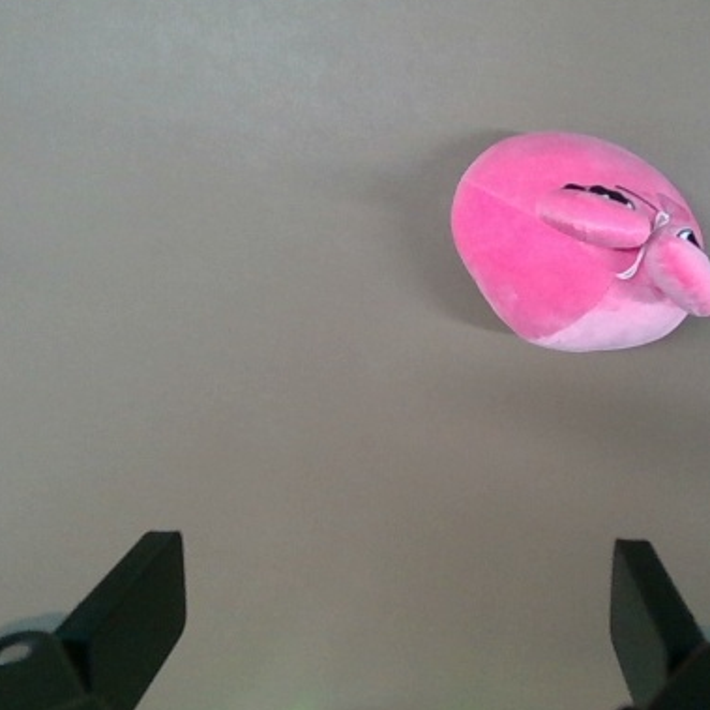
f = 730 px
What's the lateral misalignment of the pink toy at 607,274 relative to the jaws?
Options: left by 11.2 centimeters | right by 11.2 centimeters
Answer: right by 11.2 centimeters
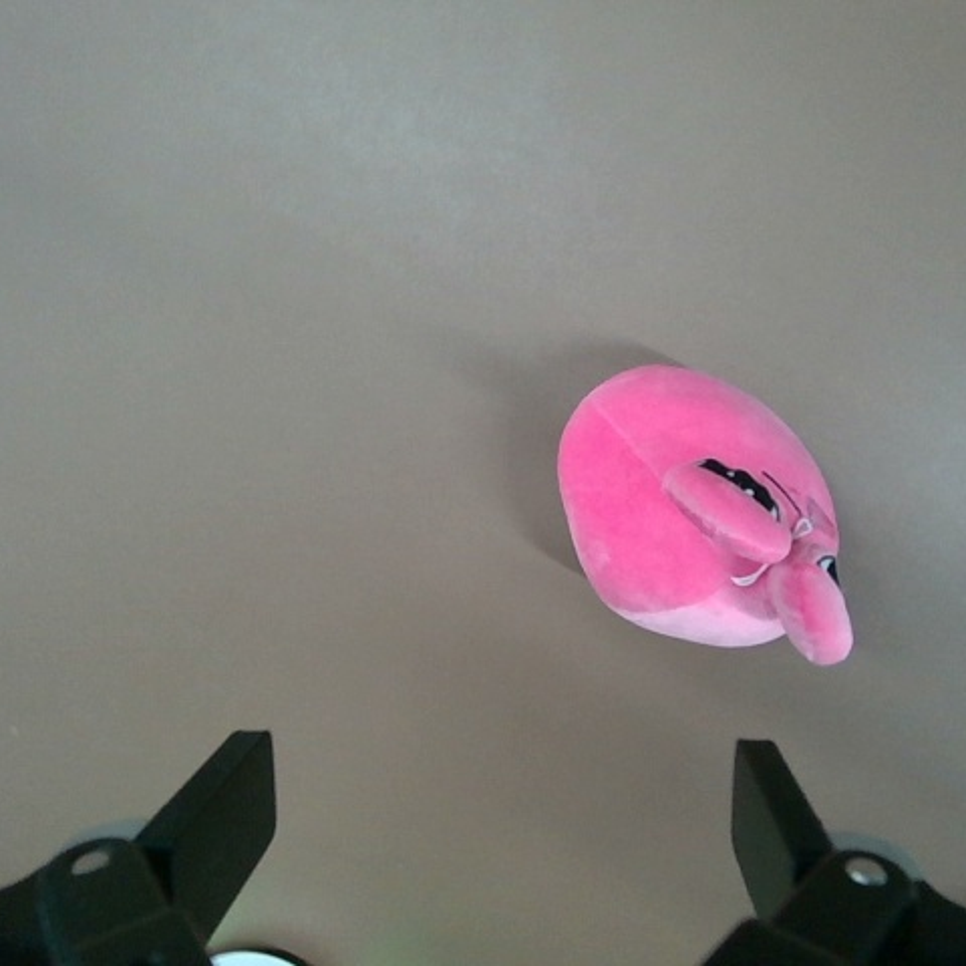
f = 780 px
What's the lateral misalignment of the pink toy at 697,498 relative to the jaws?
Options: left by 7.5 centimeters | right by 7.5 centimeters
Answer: right by 7.5 centimeters
